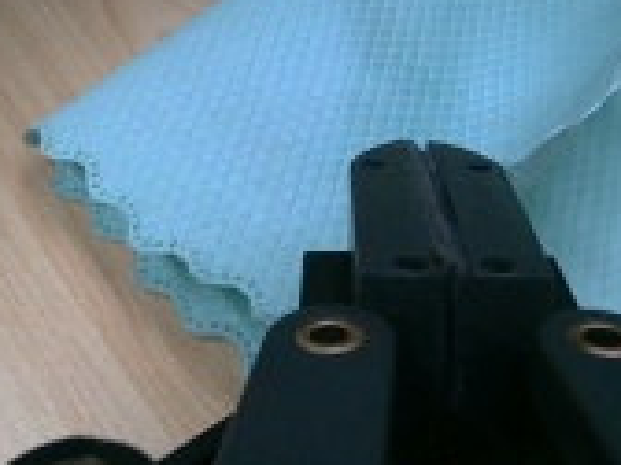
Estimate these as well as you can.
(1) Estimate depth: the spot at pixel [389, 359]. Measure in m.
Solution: 0.070 m
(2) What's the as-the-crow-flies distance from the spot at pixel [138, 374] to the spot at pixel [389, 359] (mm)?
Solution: 74 mm
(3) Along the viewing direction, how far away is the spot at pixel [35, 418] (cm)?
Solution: 13.2 cm
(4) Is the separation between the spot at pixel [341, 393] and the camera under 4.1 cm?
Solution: no
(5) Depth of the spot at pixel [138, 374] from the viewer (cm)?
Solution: 13.5 cm
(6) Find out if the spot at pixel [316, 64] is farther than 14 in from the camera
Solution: no
